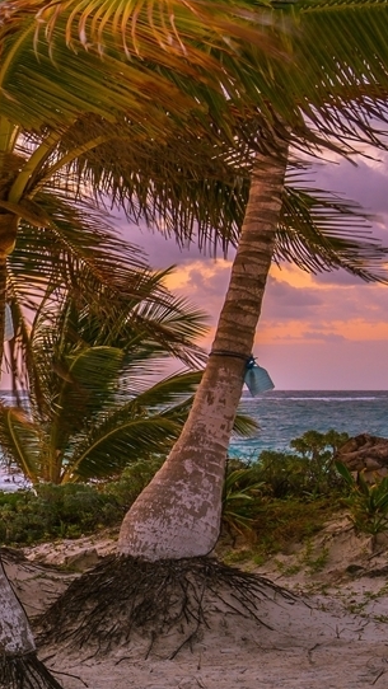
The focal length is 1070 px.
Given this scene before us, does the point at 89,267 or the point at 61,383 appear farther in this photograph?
the point at 61,383

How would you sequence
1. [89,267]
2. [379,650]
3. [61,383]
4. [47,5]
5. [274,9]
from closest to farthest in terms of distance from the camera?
[47,5] → [274,9] → [379,650] → [89,267] → [61,383]

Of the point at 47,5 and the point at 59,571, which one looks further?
the point at 59,571

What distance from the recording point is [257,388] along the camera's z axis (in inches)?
400

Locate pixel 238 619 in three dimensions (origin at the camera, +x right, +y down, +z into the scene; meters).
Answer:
(0.32, 1.99, 7.78)

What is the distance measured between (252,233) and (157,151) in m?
2.15

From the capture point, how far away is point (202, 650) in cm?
743

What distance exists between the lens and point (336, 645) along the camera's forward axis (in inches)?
303

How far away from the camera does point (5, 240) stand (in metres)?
5.86

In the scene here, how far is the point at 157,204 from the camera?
8240 millimetres

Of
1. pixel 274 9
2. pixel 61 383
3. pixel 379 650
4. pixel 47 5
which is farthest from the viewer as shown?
pixel 61 383

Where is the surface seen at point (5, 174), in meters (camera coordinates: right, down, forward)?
(-1.01, -0.92, 5.74)

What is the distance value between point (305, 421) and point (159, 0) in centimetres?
5028

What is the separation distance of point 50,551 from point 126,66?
8.22 m

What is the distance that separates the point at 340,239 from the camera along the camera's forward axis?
31.3 ft

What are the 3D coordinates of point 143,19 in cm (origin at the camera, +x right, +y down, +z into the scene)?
(-18, -116, 378)

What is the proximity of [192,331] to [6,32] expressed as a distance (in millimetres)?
6710

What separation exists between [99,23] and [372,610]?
6.30 metres

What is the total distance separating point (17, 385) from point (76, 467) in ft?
11.2

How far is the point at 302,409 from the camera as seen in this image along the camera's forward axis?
6015cm

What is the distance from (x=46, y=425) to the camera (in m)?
13.0

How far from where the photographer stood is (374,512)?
33.9ft
